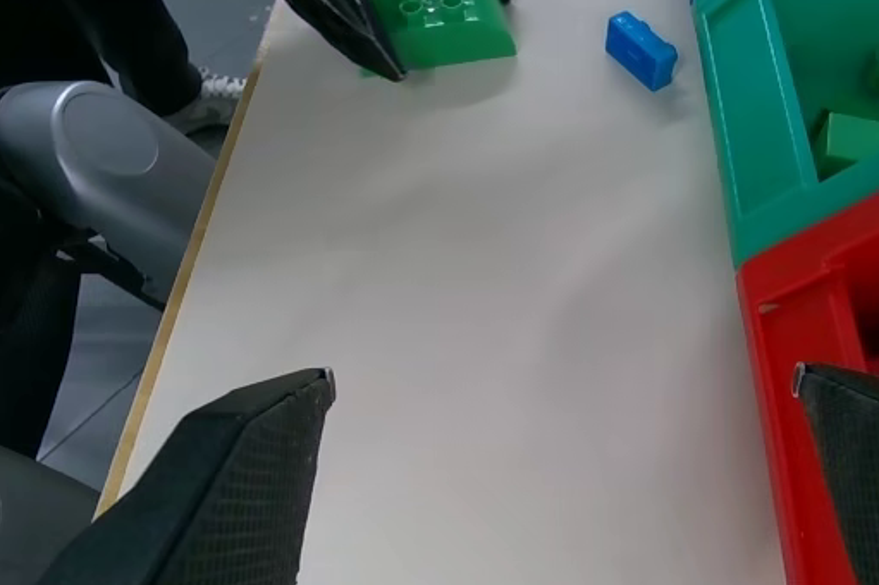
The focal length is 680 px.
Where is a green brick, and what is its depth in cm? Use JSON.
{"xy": [848, 140], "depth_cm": 21.1}
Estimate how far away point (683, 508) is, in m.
0.19
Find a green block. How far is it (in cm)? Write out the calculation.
Pixel: (444, 19)
Endpoints: (386, 25), (501, 9)
Size in pixels = sqrt((501 - 386)^2 + (25 - 9)^2) = 116 px
Physical size ≈ 4.5 cm
Depth = focal length * physical size / size in pixels = 680 * 4.5 / 116 = 26.4 cm
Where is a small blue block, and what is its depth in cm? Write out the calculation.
Pixel: (635, 45)
Endpoints: (609, 23), (671, 77)
Size in pixels = sqrt((671 - 609)^2 + (77 - 23)^2) = 82 px
Physical size ≈ 3.3 cm
Depth = focal length * physical size / size in pixels = 680 * 3.3 / 82 = 27.4 cm
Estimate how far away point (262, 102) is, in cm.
26.3
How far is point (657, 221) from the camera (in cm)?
23.8
